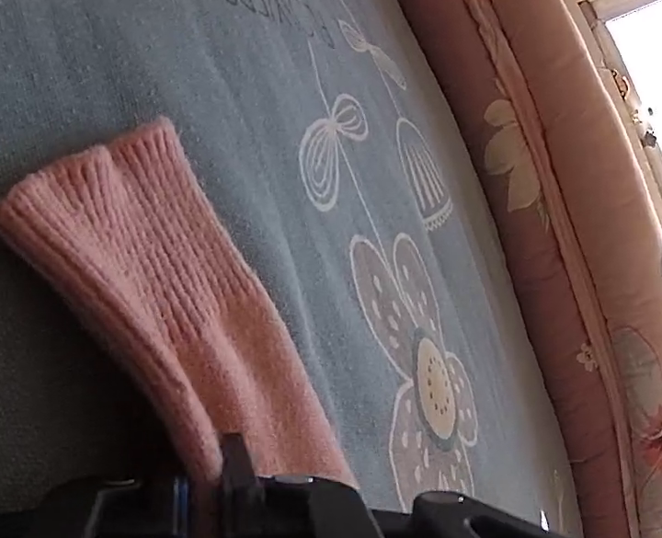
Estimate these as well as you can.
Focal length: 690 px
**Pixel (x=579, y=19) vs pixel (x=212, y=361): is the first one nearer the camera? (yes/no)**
No.

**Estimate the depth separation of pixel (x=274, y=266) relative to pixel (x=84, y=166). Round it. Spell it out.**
Eight centimetres.

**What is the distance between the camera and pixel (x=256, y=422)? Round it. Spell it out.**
Sixteen centimetres.

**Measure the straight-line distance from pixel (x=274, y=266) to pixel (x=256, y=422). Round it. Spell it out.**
Seven centimetres.

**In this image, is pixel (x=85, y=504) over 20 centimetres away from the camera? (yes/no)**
No.

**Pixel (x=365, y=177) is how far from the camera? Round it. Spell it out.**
Thirty-seven centimetres.

